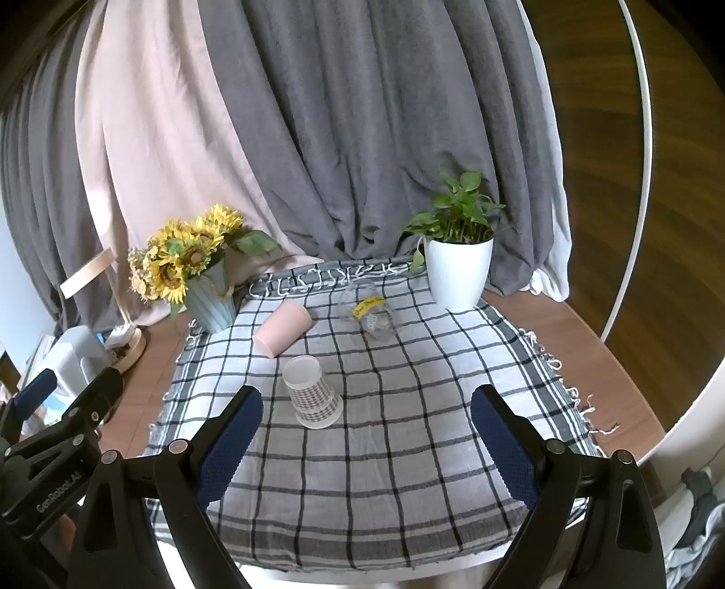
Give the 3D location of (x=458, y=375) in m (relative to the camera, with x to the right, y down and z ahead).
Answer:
(0.150, 0.105, 0.429)

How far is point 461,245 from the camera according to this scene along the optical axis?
0.468 m

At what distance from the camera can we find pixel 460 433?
13.50 inches

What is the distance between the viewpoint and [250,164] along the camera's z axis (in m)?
0.581

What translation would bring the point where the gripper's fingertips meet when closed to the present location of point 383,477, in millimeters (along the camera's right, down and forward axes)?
(21, 174, 178)

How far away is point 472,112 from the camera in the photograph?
424 millimetres

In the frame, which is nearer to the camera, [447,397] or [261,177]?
[447,397]

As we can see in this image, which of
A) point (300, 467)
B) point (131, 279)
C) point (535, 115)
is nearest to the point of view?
point (300, 467)

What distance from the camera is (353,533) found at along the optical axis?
0.249 m

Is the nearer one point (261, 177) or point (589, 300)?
point (589, 300)

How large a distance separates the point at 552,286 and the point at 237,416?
2.281 feet

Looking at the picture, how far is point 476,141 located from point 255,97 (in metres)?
0.461

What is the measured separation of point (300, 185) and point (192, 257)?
0.895ft

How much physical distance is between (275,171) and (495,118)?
47.4cm

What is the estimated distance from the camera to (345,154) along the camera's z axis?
1.795 feet

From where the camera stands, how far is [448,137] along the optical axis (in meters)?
0.478

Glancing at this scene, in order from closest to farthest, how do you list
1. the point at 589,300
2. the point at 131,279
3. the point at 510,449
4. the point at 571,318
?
the point at 510,449
the point at 131,279
the point at 589,300
the point at 571,318

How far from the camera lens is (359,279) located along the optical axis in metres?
0.698

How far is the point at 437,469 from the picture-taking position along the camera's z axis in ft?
1.006

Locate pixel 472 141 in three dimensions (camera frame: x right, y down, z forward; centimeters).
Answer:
(21.5, -34.3, 46.0)

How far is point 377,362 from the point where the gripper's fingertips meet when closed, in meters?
0.353

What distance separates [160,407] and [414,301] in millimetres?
598

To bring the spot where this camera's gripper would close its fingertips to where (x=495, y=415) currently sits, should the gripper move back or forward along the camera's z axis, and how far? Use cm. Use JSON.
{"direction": "back", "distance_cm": 4.3}

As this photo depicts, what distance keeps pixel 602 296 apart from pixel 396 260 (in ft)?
1.652

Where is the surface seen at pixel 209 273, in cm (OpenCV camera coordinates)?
(-33.0, -7.8, 52.0)

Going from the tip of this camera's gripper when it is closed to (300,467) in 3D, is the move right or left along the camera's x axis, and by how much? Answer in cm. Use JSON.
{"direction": "left", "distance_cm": 9.0}

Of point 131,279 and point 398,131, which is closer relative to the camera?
point 131,279
